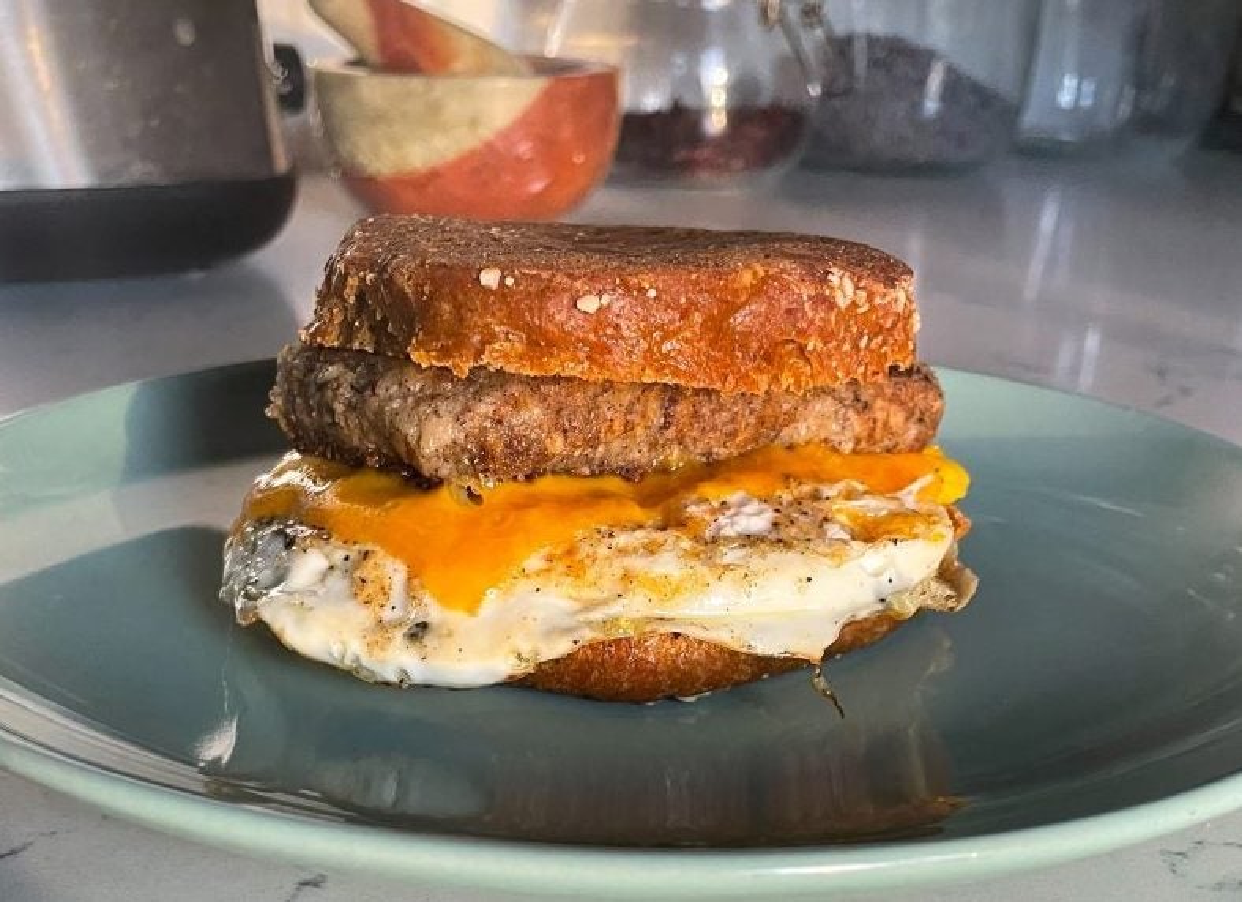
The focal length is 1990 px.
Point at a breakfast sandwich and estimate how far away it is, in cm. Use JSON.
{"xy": [599, 462], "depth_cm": 30.1}
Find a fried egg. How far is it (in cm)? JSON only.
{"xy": [587, 560], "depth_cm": 28.8}
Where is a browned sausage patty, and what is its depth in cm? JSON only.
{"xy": [571, 417], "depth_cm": 29.8}
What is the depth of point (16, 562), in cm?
31.6
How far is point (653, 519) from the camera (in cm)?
29.5
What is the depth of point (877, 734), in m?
0.281
